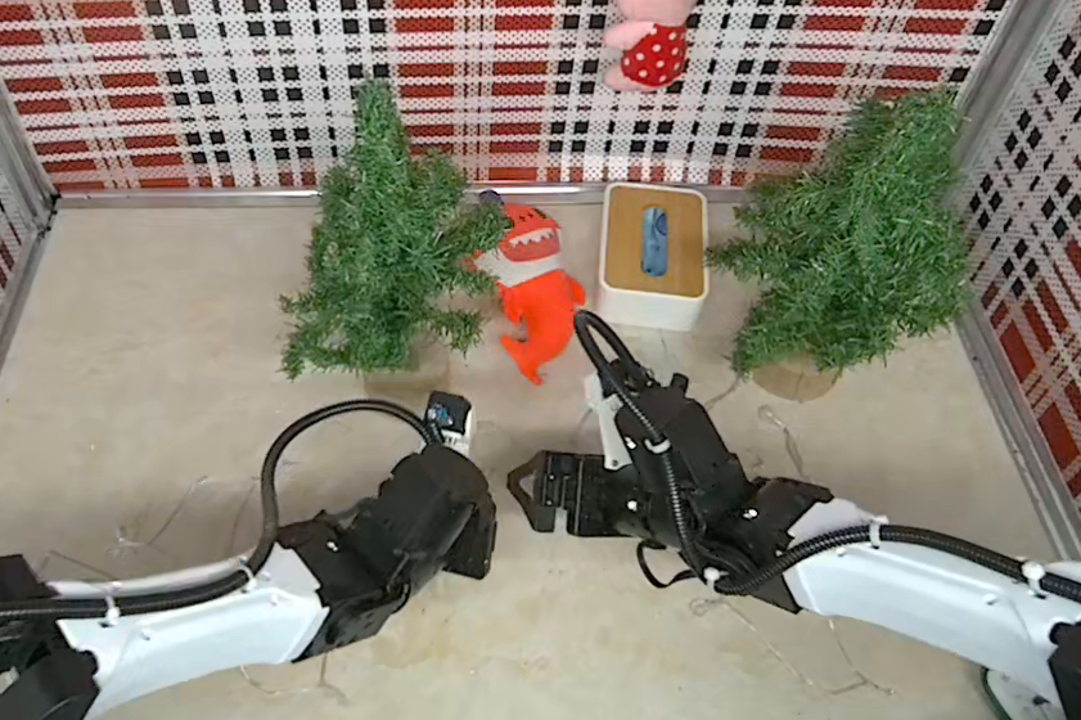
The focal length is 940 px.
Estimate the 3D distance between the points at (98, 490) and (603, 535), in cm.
54.6
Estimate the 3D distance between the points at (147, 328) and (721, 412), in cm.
66.0
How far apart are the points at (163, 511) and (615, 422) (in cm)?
50.6
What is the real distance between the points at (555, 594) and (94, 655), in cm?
53.8
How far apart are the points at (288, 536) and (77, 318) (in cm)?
61.9
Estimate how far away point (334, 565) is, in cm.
64.7
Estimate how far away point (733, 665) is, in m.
0.855
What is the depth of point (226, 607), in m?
0.540
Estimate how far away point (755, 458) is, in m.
0.979
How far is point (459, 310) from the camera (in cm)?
91.5
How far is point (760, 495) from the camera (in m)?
0.673
